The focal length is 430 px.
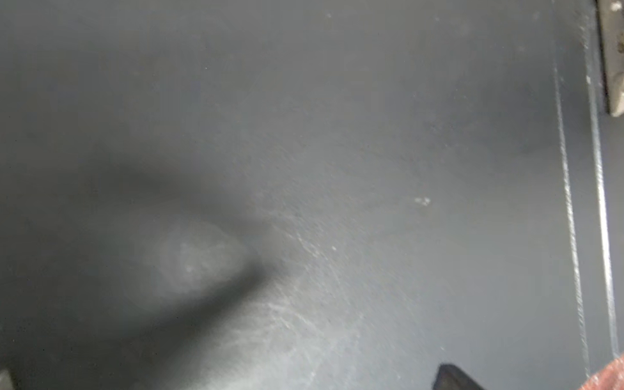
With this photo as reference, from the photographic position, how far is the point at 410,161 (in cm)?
15.2

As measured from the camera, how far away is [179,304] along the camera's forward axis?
0.368 feet

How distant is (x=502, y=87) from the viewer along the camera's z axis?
173 millimetres

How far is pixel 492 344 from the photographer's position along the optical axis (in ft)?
0.620

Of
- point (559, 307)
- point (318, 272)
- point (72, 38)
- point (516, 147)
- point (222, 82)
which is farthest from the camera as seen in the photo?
point (559, 307)

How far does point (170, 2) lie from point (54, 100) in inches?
1.42

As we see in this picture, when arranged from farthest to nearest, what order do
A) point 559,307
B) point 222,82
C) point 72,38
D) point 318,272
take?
point 559,307
point 318,272
point 222,82
point 72,38

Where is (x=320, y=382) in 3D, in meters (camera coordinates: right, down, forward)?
(0.001, 0.053, 0.143)

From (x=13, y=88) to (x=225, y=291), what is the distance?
7.2cm

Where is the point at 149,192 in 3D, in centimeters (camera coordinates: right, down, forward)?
(-4.1, 0.0, 10.3)

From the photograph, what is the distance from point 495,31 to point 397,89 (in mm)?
49

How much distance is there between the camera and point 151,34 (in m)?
0.097

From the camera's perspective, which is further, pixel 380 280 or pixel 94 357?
pixel 380 280

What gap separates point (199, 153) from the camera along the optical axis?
0.357 ft

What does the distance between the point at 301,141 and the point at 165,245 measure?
4.7cm

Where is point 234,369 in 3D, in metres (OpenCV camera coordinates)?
(-0.023, 0.046, 0.125)

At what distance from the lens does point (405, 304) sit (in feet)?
0.524

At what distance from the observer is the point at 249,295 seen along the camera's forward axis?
0.407 feet

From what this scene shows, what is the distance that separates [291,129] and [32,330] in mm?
81

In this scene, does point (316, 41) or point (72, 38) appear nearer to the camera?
point (72, 38)

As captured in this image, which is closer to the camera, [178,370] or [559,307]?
[178,370]

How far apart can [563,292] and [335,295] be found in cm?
11.8

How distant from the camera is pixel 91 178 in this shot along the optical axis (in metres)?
0.094
